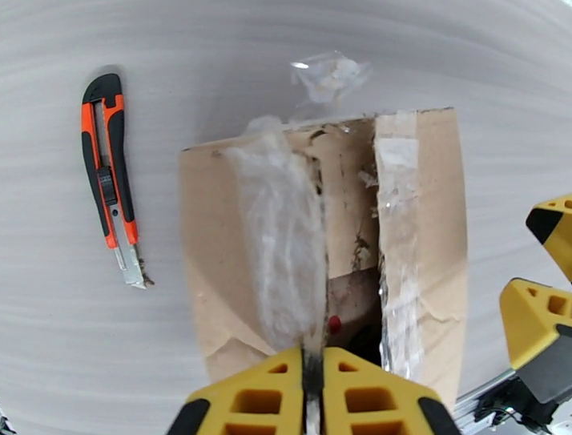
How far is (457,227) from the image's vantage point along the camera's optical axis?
15.3 centimetres

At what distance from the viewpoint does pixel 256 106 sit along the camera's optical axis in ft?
0.93

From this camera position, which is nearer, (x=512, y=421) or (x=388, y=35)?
(x=388, y=35)

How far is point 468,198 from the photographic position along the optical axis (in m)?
0.36

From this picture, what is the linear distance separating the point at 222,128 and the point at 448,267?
210mm

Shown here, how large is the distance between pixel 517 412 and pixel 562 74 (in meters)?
0.64

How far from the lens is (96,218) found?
26.2 centimetres

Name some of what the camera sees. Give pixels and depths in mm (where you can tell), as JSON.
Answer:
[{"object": "express box", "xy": [242, 231]}, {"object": "red-and-black utility knife", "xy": [110, 175], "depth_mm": 246}, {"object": "table", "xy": [291, 30], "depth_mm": 278}, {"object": "tape", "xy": [279, 231], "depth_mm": 91}]

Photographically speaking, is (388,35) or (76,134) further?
(388,35)

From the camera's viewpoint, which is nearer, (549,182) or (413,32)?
(413,32)

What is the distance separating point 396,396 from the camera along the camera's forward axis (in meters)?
0.06

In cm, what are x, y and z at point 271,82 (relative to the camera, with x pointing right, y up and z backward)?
(-1.4, 11.9, -28.3)

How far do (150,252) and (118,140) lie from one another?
0.330 ft

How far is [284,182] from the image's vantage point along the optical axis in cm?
8.6

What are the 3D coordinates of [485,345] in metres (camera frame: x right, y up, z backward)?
(0.299, -0.200, -0.414)

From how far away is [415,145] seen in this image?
13.7cm

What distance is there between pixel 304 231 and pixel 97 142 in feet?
0.79

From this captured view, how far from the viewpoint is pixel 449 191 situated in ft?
0.49
